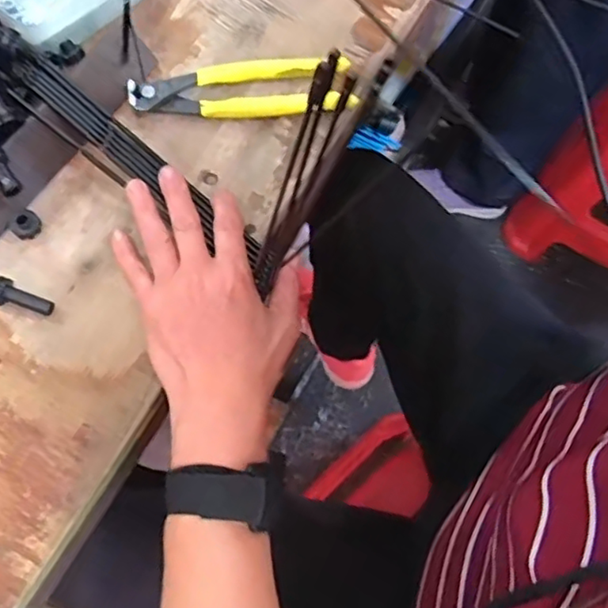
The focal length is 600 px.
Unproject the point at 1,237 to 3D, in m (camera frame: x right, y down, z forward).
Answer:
(-0.205, -0.045, 0.408)

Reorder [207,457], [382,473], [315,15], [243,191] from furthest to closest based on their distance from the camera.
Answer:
1. [382,473]
2. [315,15]
3. [243,191]
4. [207,457]

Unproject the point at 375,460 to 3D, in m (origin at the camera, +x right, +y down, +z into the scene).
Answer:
(0.129, 0.282, 1.090)

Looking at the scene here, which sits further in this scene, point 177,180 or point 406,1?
point 406,1

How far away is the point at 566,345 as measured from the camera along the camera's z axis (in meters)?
0.50

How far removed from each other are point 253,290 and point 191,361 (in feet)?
0.20

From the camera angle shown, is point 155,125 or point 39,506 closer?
point 39,506

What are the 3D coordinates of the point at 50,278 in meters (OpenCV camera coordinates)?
(-0.169, -0.017, 0.400)

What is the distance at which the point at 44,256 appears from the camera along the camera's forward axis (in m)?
0.41

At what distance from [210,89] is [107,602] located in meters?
0.38

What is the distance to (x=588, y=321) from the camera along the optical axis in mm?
1214

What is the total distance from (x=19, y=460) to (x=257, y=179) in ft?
0.79

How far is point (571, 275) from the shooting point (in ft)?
3.99

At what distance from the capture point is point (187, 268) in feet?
1.23

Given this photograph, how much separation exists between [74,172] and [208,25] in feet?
0.56

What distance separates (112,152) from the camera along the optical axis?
417 mm

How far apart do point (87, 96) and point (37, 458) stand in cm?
25.1

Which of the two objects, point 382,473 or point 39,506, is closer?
point 39,506

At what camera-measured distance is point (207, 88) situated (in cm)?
45.9

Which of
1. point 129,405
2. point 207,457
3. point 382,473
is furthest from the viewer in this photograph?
point 382,473

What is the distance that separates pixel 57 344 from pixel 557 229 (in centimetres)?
104.5

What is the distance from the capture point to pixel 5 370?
1.229ft

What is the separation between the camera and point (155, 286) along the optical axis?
375 mm
